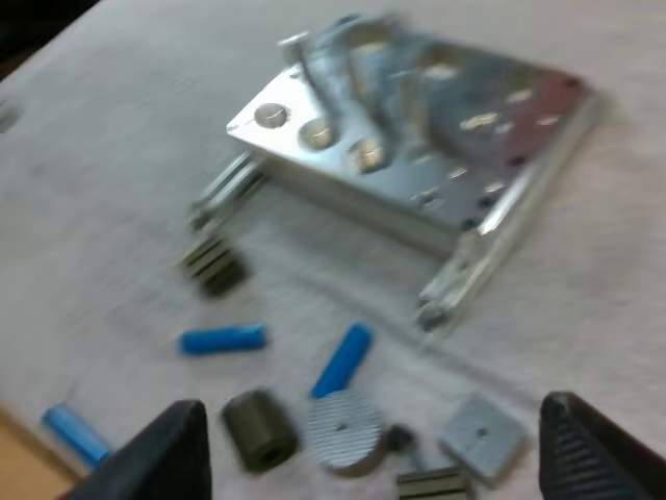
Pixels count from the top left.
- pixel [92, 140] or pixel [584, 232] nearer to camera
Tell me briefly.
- Between pixel [92, 140] and pixel [584, 232], the one more in the foreground is pixel [584, 232].
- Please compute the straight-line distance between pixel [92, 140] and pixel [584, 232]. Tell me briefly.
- Pixel [92, 140] and pixel [584, 232] are 487 mm apart.
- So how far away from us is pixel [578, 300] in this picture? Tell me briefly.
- The depth of pixel [578, 300] is 452 mm.
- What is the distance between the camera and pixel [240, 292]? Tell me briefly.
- From the viewpoint of this photo, pixel [240, 292] is 513 mm away.
